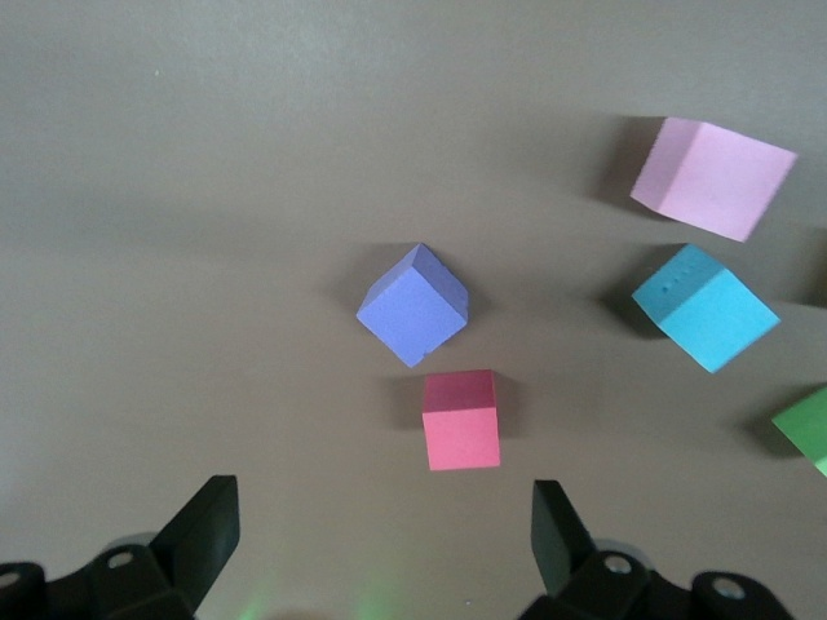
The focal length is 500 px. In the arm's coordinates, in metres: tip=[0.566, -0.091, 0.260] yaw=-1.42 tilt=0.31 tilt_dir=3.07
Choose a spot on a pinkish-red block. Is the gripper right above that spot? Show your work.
Pinkish-red block: at (460, 399)
Going straight down, the gripper lands at: (422, 291)
Gap right in the image ≈ 0.029 m
Gap up in the image ≈ -0.103 m
Image right, in the arm's axes = (cos(yaw), sin(yaw)) = (cos(-1.42), sin(-1.42)) = (0.150, -0.989)
Image up, in the arm's axes = (-sin(yaw), cos(yaw)) = (0.989, 0.150)
Move = gap right × image right + gap up × image up = 0.029 × (0.150, -0.989) + (-0.103) × (0.989, 0.150) = (-0.098, -0.044) m
Goal = tip + move = (0.566, -0.091) + (-0.098, -0.044) = (0.468, -0.135) m
Length of the move = √((-0.098)² + (-0.044)²) = 0.107 m
Lined up (within 0.02 m)? 0.107 ≥ 0.02, so no
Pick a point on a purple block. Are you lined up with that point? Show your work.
Purple block: at (711, 177)
Going straight down, the gripper lands at: (422, 291)
Gap right in the image ≈ 0.184 m
Gap up in the image ≈ 0.078 m
Image right, in the arm's axes = (cos(yaw), sin(yaw)) = (cos(-1.42), sin(-1.42)) = (0.150, -0.989)
Image up, in the arm's axes = (-sin(yaw), cos(yaw)) = (0.989, 0.150)
Move = gap right × image right + gap up × image up = 0.184 × (0.150, -0.989) + 0.078 × (0.989, 0.150) = (0.105, -0.170) m
Goal = tip + move = (0.566, -0.091) + (0.105, -0.170) = (0.671, -0.261) m
Length of the move = √(0.105² + (-0.170)²) = 0.200 m
Lined up (within 0.02 m)? 0.200 ≥ 0.02, so no
